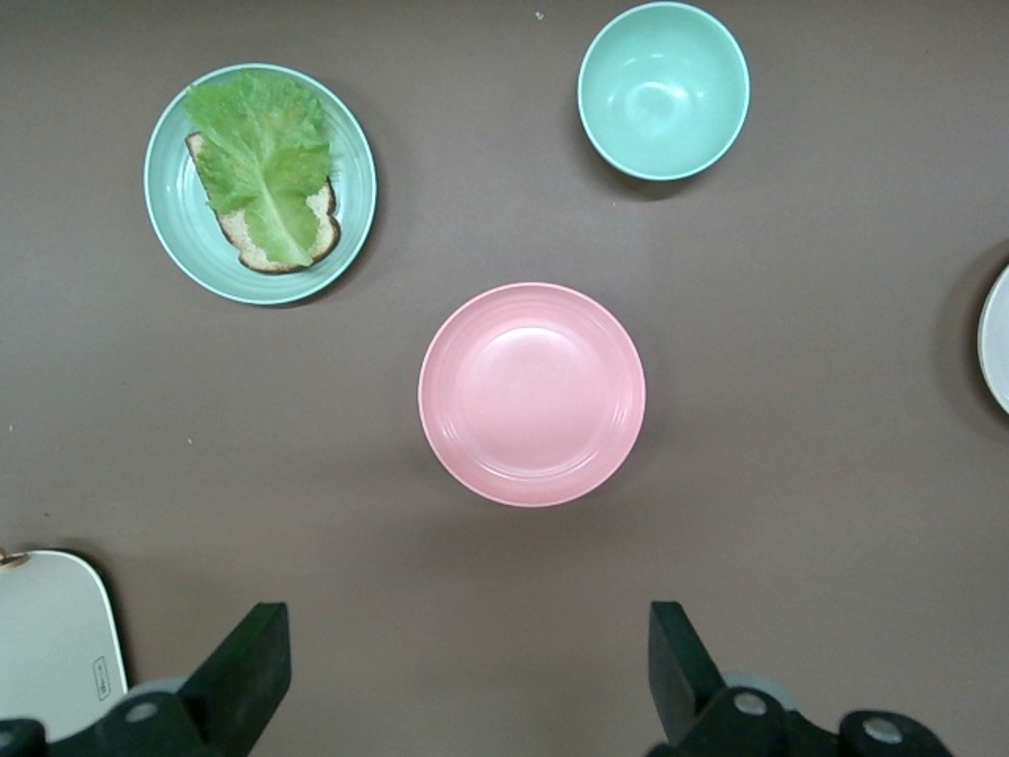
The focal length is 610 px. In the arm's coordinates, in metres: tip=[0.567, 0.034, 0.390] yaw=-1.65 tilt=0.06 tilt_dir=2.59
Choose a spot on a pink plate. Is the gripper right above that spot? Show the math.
Pink plate: pixel (530, 395)
Where the gripper would land: (510, 392)
Offset right in the image ≈ 0.017 m
Offset up in the image ≈ -0.003 m
Image right, in the arm's axes = (cos(yaw), sin(yaw)) = (cos(-1.65), sin(-1.65)) = (-0.079, -0.997)
Image up, in the arm's axes = (-sin(yaw), cos(yaw)) = (0.997, -0.079)
Move = offset right × image right + offset up × image up = 0.017 × (-0.079, -0.997) + (-0.003) × (0.997, -0.079) = (-0.004, -0.017) m
New position = tip + move = (0.567, 0.034) + (-0.004, -0.017) = (0.563, 0.017) m
Length of the move = √((-0.004)² + (-0.017)²) = 0.017 m
Lined up (within 0.02 m)? 0.017 < 0.02, so yes
